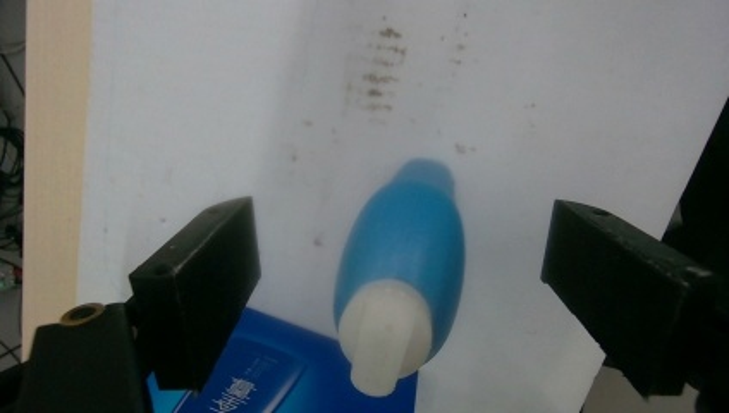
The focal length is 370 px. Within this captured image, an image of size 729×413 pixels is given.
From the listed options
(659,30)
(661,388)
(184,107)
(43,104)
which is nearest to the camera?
(661,388)

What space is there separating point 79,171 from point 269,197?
20.1 centimetres

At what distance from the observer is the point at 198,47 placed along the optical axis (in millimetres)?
313

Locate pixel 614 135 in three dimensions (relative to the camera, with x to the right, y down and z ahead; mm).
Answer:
(181, -52, 269)

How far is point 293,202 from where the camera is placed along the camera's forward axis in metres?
0.325

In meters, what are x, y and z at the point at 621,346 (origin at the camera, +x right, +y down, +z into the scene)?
(0.053, 0.029, 0.077)

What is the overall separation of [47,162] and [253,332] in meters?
0.273

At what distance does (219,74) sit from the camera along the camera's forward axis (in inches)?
12.39

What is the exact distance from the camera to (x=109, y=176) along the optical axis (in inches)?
13.99

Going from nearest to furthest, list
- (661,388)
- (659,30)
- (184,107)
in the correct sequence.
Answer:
(661,388), (659,30), (184,107)

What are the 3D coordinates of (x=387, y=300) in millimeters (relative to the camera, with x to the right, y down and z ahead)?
(8, 32, 128)

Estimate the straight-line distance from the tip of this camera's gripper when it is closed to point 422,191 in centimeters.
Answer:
5.4

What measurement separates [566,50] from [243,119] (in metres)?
0.256

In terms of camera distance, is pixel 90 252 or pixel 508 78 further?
pixel 90 252

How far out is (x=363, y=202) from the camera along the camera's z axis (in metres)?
0.314

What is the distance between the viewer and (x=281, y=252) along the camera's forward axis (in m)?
0.337

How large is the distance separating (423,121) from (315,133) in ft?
0.291

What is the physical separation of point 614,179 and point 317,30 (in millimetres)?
253

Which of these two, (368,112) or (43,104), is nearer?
(368,112)

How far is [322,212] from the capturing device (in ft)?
1.056

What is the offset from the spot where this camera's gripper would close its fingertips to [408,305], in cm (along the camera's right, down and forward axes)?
(0.5, 2.6, 1.4)

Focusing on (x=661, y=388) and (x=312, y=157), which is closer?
(x=661, y=388)

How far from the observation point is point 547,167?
0.924 ft

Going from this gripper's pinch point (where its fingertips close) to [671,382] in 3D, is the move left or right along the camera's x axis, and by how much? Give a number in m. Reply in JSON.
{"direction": "right", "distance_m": 0.047}

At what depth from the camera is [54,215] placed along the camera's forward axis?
0.380 meters

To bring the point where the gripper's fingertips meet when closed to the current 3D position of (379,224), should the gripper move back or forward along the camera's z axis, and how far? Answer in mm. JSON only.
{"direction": "forward", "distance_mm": 41}

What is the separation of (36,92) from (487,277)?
45.1 cm
